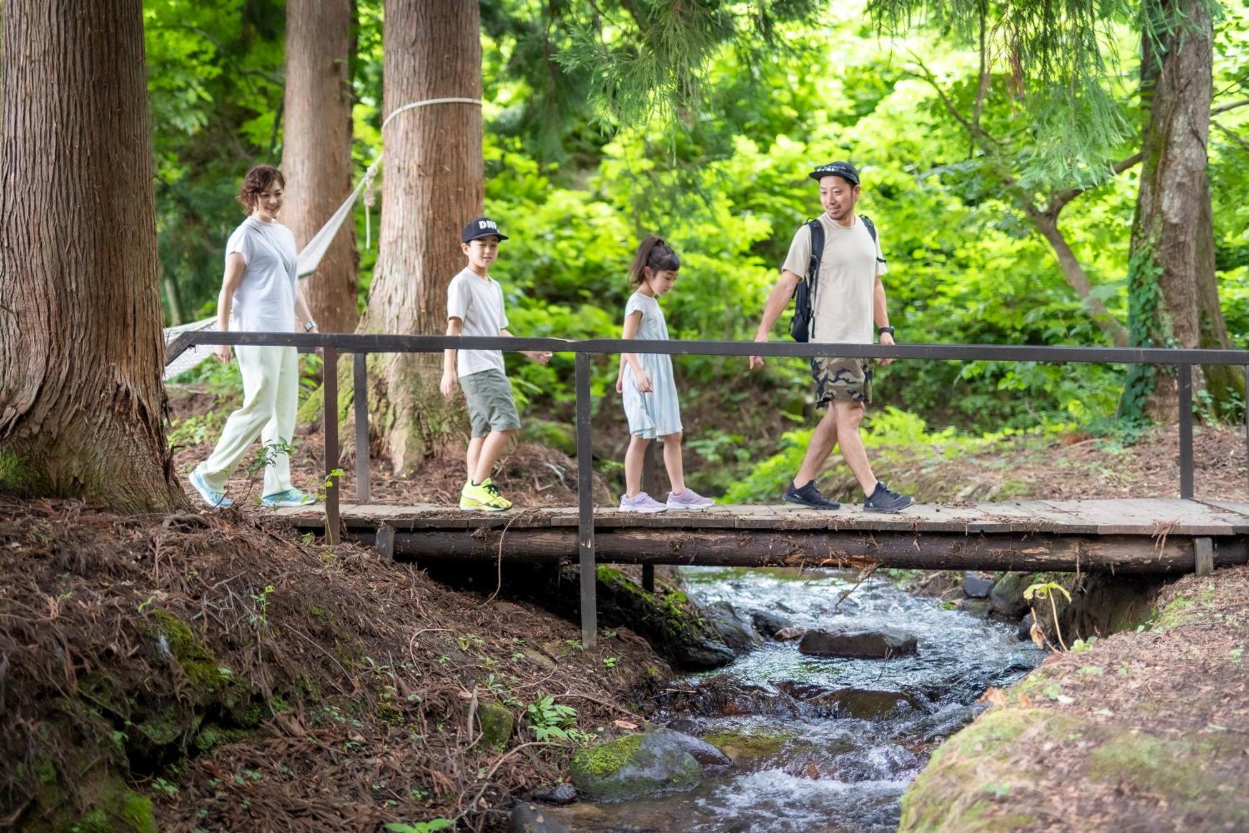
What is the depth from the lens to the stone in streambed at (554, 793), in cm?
456.6
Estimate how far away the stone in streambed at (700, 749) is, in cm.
509.8
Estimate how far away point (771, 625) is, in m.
7.906
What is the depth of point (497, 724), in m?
4.828
